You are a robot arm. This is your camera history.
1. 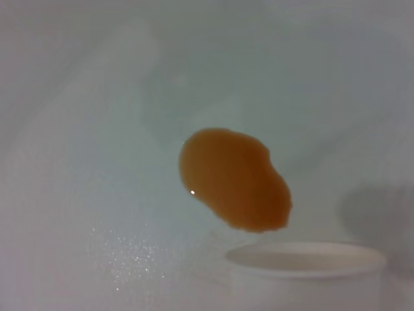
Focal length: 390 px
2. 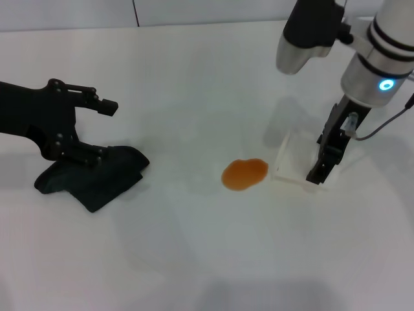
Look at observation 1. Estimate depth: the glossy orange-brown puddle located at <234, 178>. Around 9.6 inches.
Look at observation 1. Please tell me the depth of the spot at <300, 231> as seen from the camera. Around 9.4 inches.
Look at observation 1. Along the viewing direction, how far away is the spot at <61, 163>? Around 10.0 inches.
